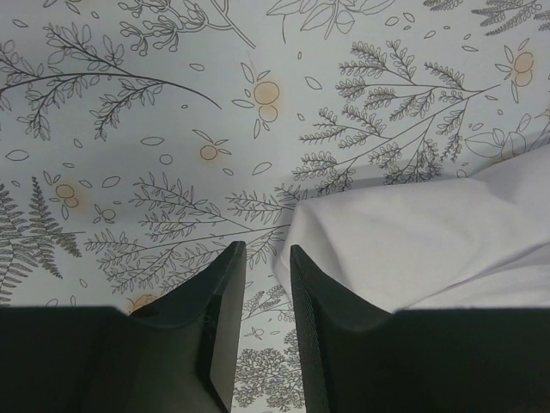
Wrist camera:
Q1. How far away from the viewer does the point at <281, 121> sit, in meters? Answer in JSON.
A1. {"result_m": 0.175}

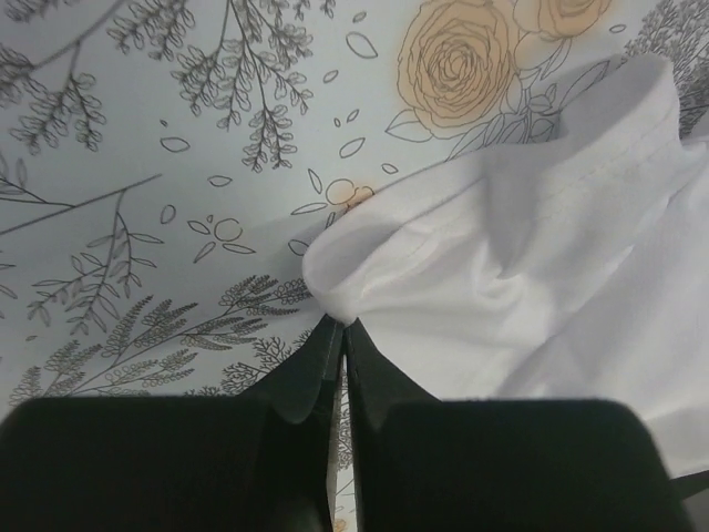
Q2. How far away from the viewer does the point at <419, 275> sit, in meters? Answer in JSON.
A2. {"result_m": 0.166}

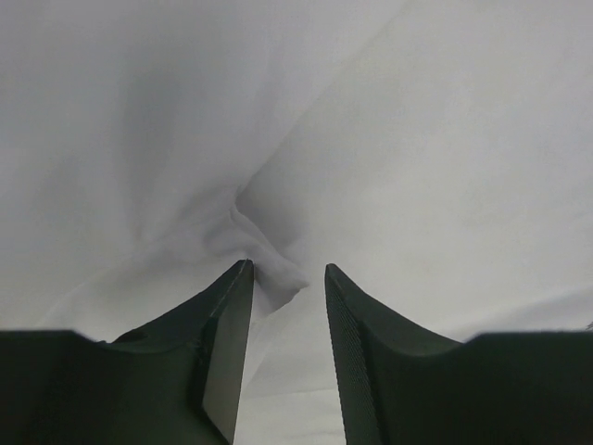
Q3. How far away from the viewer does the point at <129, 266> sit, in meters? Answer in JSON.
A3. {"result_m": 0.166}

